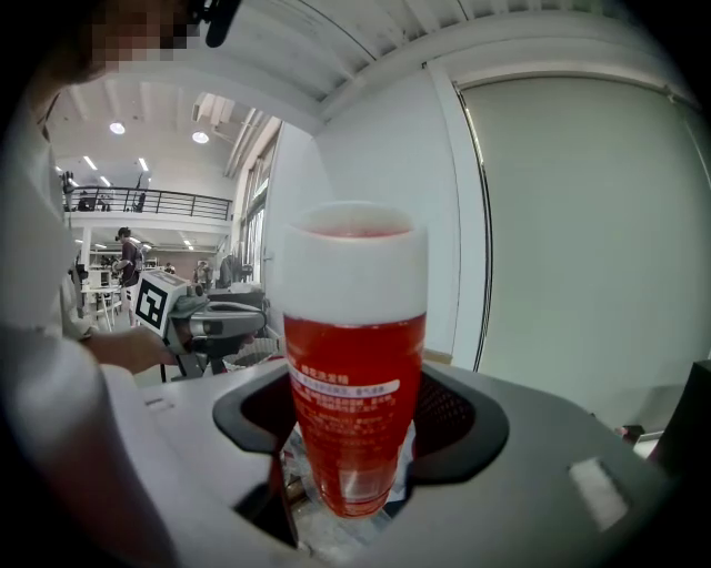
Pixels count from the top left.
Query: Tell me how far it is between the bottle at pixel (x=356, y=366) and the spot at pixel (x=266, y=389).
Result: 4.7 centimetres
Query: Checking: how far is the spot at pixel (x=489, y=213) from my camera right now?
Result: 63.3 centimetres
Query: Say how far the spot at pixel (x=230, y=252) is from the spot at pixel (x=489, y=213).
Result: 589.3 centimetres
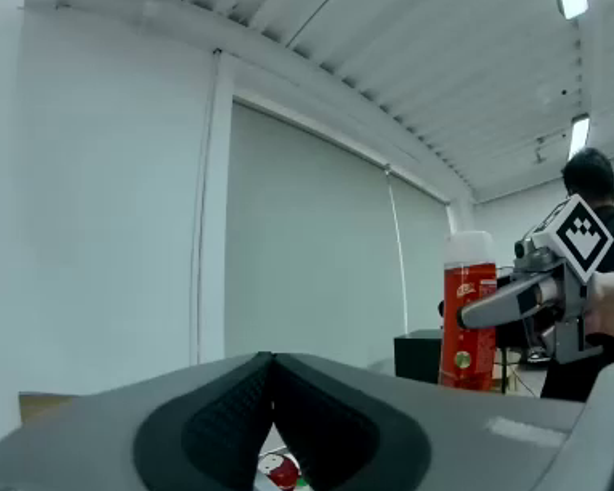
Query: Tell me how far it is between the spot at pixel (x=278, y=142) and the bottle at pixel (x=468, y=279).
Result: 156.2 centimetres
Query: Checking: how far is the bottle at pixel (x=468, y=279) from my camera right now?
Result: 23.9 centimetres
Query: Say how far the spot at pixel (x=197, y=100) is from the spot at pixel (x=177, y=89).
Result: 12.0 centimetres
